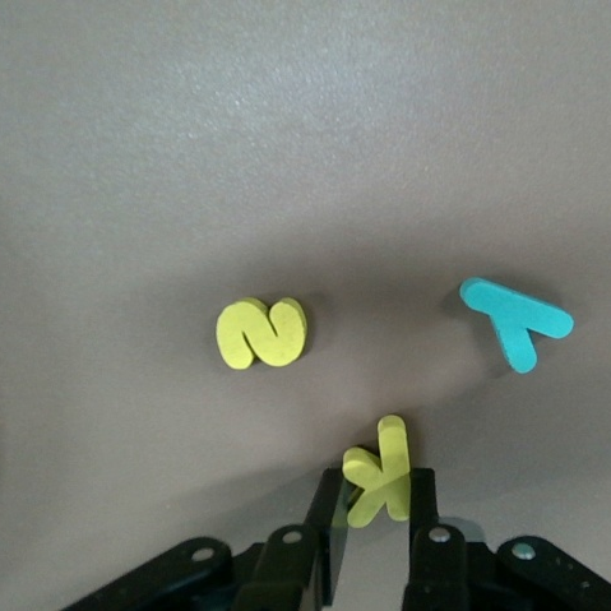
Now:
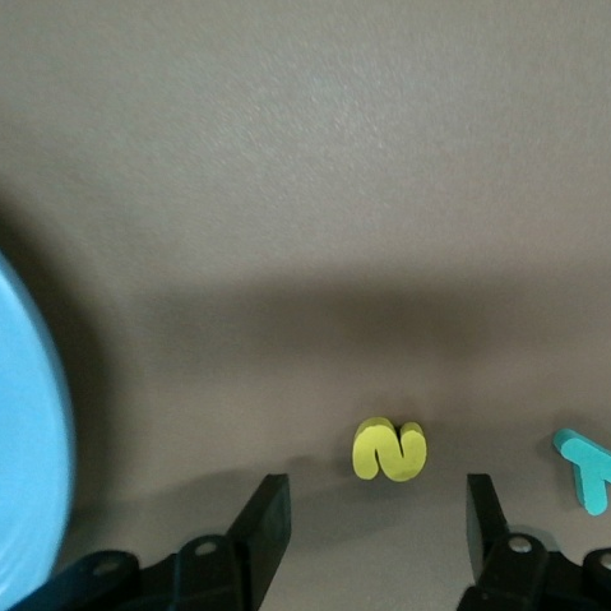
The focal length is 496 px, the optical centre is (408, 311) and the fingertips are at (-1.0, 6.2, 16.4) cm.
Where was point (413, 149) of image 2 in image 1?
out of view
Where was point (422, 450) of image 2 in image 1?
[298, 324]
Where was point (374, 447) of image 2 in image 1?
[240, 329]
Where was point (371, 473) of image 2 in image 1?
[246, 361]
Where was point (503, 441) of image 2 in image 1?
[399, 303]
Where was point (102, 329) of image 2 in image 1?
out of view
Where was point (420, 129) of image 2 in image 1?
out of view
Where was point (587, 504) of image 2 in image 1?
[512, 361]
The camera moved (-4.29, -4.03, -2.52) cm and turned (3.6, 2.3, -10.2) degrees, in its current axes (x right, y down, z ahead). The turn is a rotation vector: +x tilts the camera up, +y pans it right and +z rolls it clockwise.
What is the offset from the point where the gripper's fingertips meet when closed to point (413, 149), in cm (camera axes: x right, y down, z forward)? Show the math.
Same point in image 1: out of view, so can't triangulate
Estimated depth ≈ 15.5 cm
Right of the camera = (x - centre x) * depth / focal length = (413 - 408) * 15.5 / 496 = 0.2 cm
Down from the camera = (y - centre y) * depth / focal length = (149 - 311) * 15.5 / 496 = -5.1 cm
From the fingertips = (right, down, depth) - fingertips = (0.2, -5.1, 15.5) - (-1.0, 6.2, 16.4) = (1.2, -11.3, -0.9) cm
Would closing now pinch that exact spot? no
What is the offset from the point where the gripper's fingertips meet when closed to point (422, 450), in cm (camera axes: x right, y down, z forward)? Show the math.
Same point in image 1: (298, 324)
Lens distortion: small
With the camera's turn undone = (298, 324) rotated by (-3.6, -2.3, 10.2) degrees = (273, 334)
Disparity in x = 273 - 422 = -149 px
Pixels from centre = 273 - 408 = -135 px
Depth = (focal length * move right - pixels from centre * move ahead) / disparity = (496 * (-4.29) - (-135) * (-2.52)) / (-149) = (-2127.84 - 340.2) / (-149) = -2468.04 / (-149) = 16.6 cm
Right of the camera = (x - centre x) * depth / focal length = (422 - 408) * 16.6 / 496 = 0.5 cm
Down from the camera = (y - centre y) * depth / focal length = (450 - 311) * 16.6 / 496 = 4.7 cm
From the fingertips = (right, down, depth) - fingertips = (0.5, 4.7, 16.6) - (-1.0, 6.2, 16.4) = (1.5, -1.5, 0.2) cm
Would closing now pinch that exact spot? maybe
